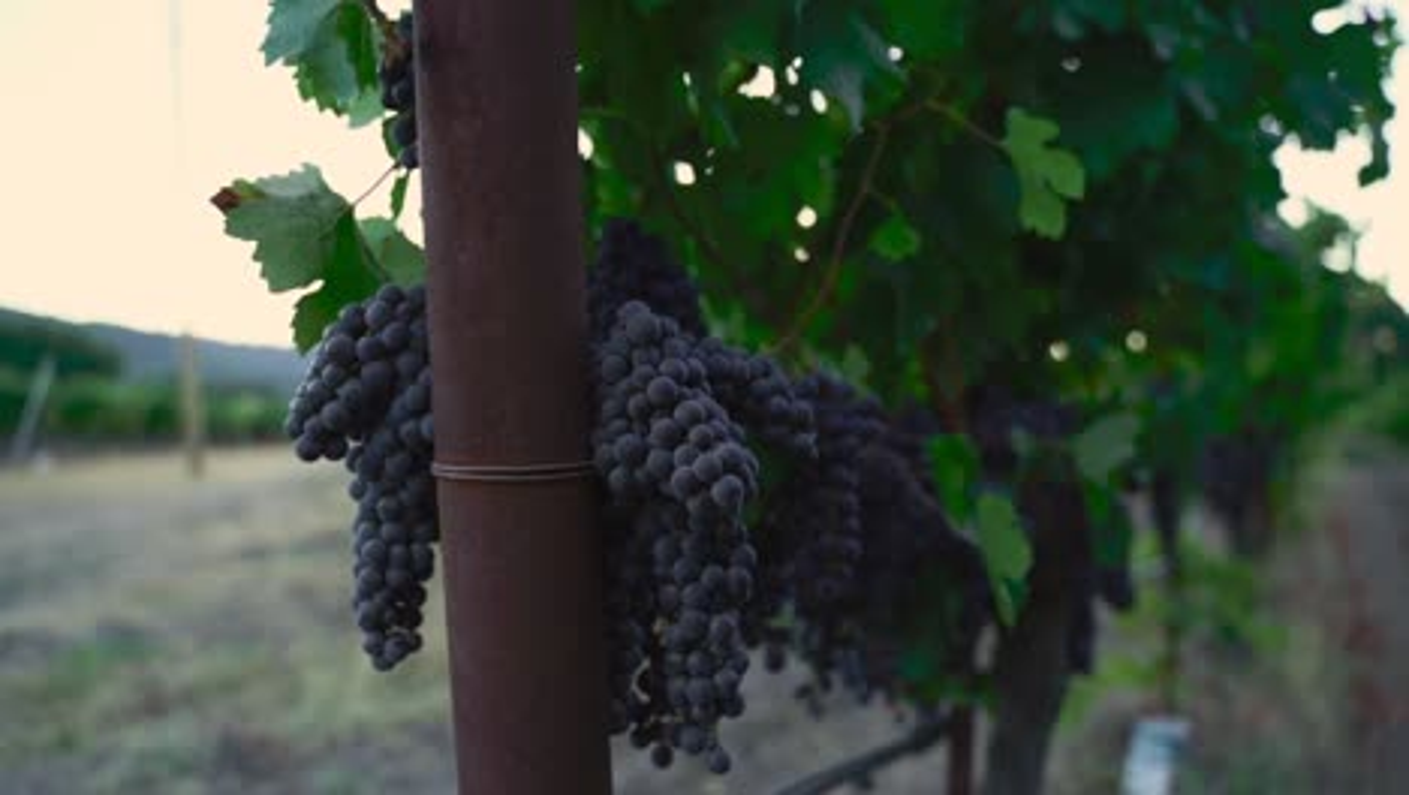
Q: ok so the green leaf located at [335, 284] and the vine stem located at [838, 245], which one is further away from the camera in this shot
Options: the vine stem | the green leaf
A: the vine stem
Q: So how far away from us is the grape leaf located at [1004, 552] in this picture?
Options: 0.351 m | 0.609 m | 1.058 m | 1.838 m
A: 1.058 m
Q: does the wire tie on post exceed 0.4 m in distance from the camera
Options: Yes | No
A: Yes
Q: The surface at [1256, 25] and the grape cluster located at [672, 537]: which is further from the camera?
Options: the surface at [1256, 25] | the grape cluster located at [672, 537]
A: the surface at [1256, 25]
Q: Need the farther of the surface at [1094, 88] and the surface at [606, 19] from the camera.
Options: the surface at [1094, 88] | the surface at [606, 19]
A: the surface at [1094, 88]
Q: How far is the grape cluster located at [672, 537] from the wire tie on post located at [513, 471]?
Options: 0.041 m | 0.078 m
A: 0.078 m
